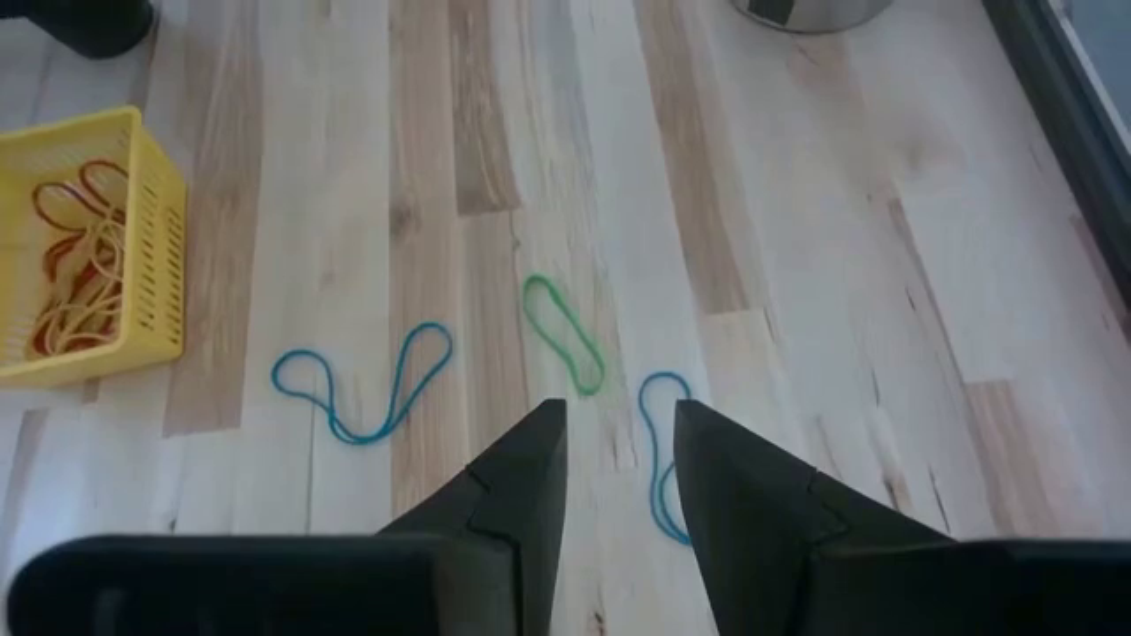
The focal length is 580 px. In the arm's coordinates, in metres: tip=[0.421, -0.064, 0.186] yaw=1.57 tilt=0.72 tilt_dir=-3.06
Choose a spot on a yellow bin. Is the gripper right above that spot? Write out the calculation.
Yellow bin: pixel (45, 152)
Spot straight below the gripper: (615, 494)
Gap right in the image: about -0.336 m
Gap up in the image: about 0.192 m
Image right, in the arm's axes = (cos(yaw), sin(yaw)) = (cos(1.57), sin(1.57)) = (0.001, 1.000)
Image up, in the arm's axes = (-sin(yaw), cos(yaw)) = (-1.000, 0.001)
Move = gap right * image right + gap up * image up = -0.336 * (0.001, 1.000) + 0.192 * (-1.000, 0.001) = (-0.192, -0.336) m
New position = tip + move = (0.421, -0.064) + (-0.192, -0.336) = (0.229, -0.400) m
Length of the move = sqrt((-0.192)^2 + (-0.336)^2) = 0.387 m
Lined up (within 0.02 m)? 0.387 >= 0.02, so no
